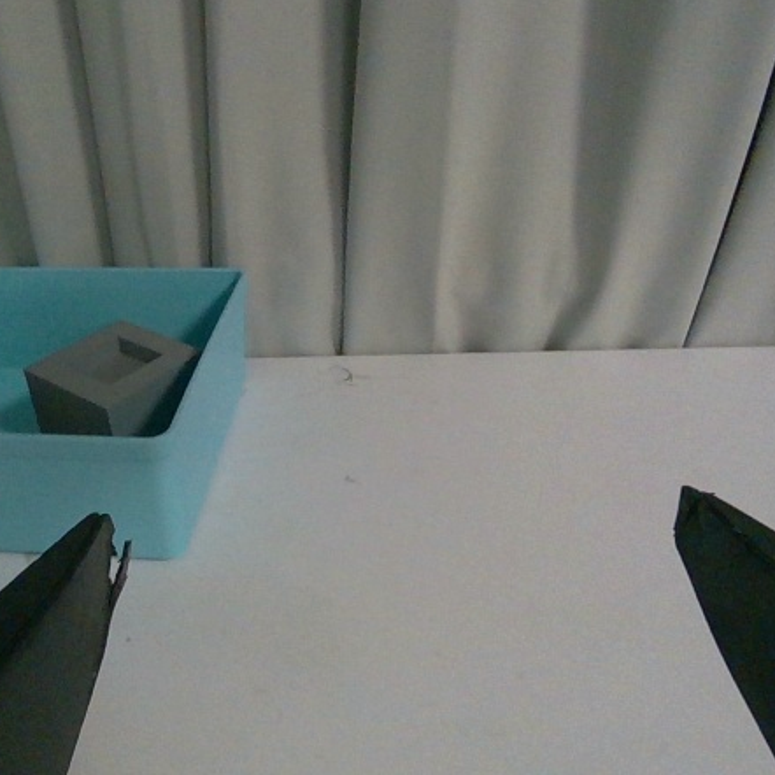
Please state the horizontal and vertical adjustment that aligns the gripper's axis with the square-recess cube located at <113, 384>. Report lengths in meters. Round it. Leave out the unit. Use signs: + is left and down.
0.14, 0.18

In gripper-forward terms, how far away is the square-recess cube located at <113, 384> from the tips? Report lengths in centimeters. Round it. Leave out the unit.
32

